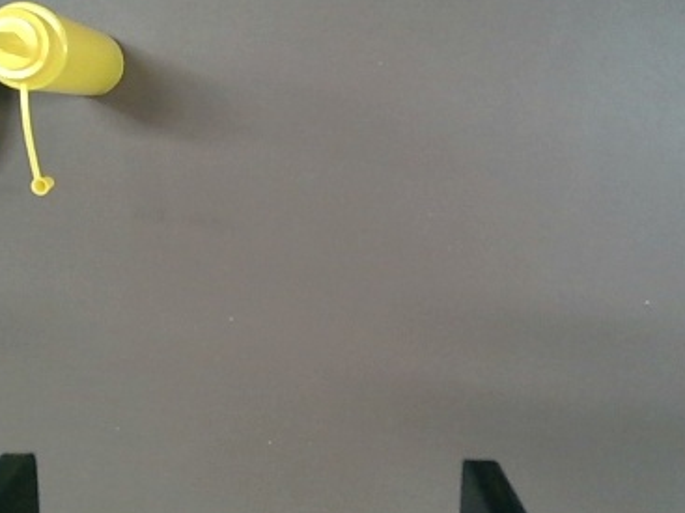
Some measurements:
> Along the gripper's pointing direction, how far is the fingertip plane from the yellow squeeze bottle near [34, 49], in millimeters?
I'd say 235 mm.
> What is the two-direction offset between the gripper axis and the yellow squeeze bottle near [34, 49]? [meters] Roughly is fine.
Go 0.13 m to the left and 0.12 m up.
